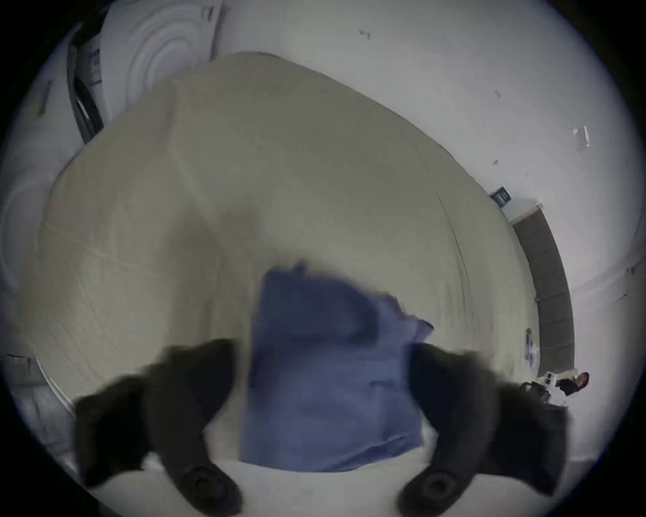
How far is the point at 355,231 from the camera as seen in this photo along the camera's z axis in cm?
26.7

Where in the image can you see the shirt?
(331, 377)

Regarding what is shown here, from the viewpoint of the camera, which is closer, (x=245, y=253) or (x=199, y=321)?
(x=199, y=321)

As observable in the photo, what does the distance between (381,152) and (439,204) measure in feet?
0.647

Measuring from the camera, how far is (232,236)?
7.83 inches

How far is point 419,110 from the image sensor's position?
2.111 feet

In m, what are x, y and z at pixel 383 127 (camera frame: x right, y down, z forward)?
(0.190, -0.417, 0.490)

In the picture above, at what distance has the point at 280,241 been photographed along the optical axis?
0.219 m

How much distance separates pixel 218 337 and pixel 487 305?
57.2cm

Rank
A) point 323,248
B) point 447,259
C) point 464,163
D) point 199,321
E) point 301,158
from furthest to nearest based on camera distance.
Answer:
point 464,163 → point 447,259 → point 301,158 → point 323,248 → point 199,321

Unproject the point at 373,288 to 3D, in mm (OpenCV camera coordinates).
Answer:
(66, 39, 245)

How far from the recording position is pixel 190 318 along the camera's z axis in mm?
155

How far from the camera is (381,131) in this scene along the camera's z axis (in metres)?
0.462

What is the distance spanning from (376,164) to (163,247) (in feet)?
1.302

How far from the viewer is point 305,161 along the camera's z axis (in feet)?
0.922

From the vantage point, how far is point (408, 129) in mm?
617

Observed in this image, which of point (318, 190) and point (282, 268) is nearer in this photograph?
point (282, 268)

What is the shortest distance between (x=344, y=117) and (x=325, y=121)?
8.2cm
